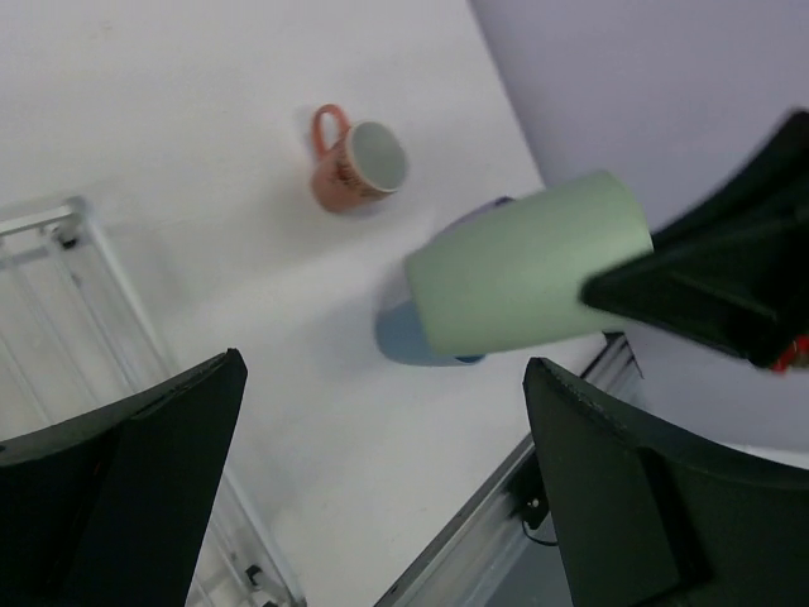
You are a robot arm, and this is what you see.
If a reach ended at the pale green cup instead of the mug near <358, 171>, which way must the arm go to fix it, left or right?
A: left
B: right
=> A
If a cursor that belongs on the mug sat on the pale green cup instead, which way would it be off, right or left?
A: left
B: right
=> B
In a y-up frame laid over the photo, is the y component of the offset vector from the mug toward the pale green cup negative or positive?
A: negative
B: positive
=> A
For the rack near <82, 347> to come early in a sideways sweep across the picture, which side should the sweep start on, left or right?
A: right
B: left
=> B
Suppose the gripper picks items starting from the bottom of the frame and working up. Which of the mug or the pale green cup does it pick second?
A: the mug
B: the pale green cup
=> A
